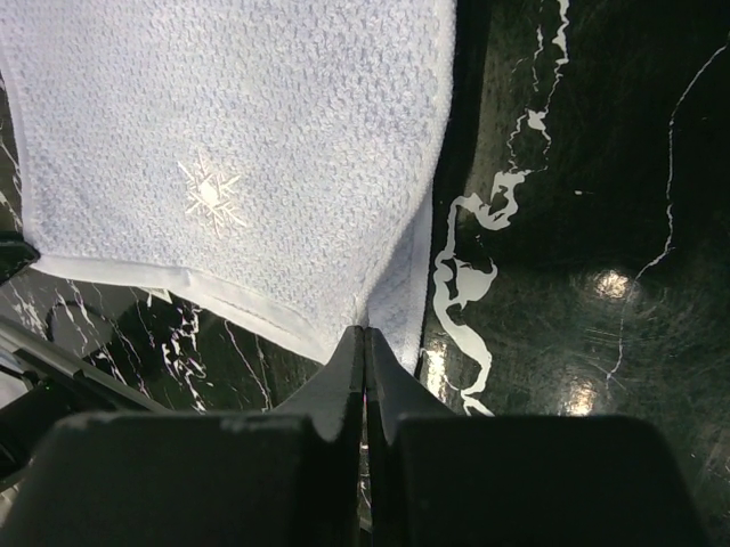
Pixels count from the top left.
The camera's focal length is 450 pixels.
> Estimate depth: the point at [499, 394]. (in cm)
18.1 centimeters
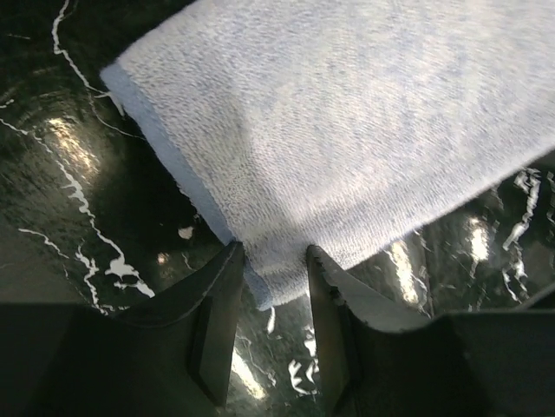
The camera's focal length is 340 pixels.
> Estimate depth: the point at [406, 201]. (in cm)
15.5 centimeters
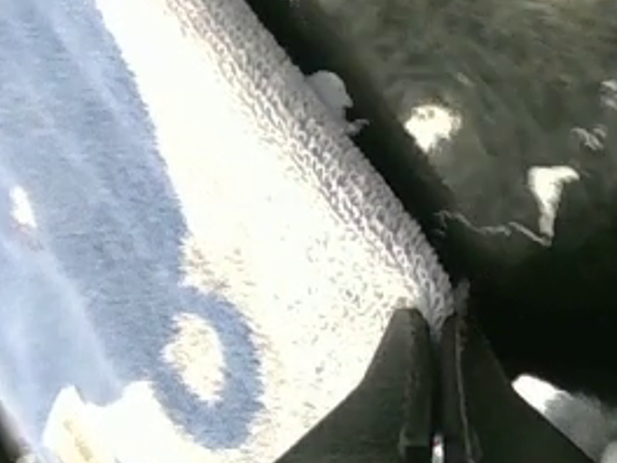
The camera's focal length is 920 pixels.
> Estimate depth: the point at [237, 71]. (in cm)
15.9 centimeters
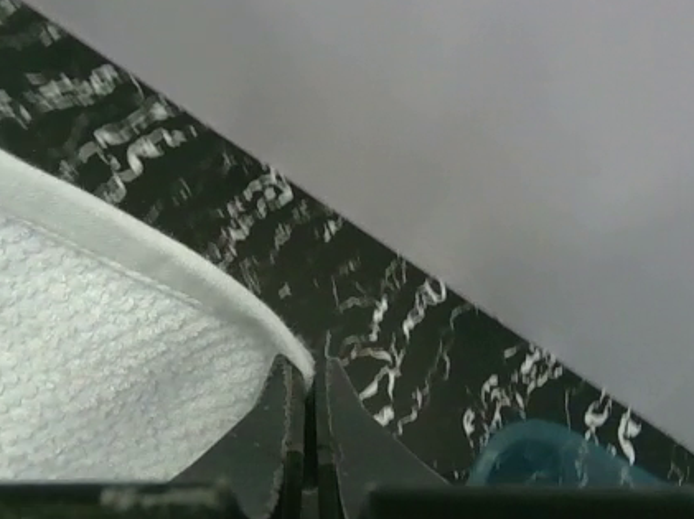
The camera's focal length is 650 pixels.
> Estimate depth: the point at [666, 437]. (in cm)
70.9 centimeters
